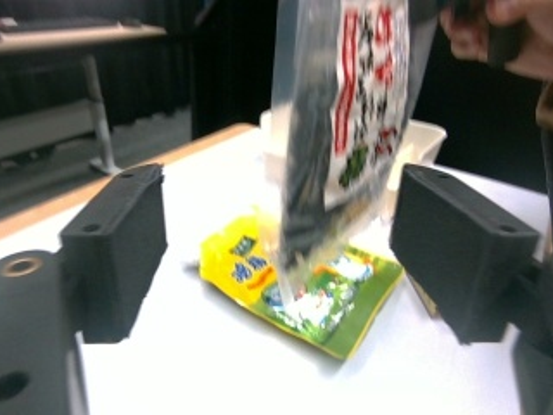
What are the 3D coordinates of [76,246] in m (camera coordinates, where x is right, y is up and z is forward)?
(-0.038, -0.007, 0.069)

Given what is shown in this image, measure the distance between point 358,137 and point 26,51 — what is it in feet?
3.821

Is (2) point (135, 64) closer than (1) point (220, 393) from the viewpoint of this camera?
No

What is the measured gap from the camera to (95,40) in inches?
46.25

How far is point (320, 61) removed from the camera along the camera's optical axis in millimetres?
181

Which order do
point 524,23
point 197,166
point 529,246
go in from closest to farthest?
point 529,246
point 524,23
point 197,166

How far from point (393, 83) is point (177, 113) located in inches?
108.01

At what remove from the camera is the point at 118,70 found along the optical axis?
228.1 centimetres

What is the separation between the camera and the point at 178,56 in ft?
8.539

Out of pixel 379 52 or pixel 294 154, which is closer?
pixel 294 154

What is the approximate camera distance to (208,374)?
0.286 m

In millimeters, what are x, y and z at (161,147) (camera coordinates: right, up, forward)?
(-708, 366, 2255)

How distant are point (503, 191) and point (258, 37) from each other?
3.309 ft

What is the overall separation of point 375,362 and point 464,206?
259 mm

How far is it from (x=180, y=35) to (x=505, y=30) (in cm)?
133.6

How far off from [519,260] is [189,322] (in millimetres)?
296

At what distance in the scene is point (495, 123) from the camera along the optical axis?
2.204 feet

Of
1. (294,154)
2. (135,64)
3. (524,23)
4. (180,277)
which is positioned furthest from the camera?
(135,64)

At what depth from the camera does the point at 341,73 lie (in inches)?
7.74

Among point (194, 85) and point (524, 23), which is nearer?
point (524, 23)

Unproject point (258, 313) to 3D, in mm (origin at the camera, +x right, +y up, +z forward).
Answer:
(-16, -92, 324)

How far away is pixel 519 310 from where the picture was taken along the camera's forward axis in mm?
77

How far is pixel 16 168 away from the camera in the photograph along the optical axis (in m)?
1.917
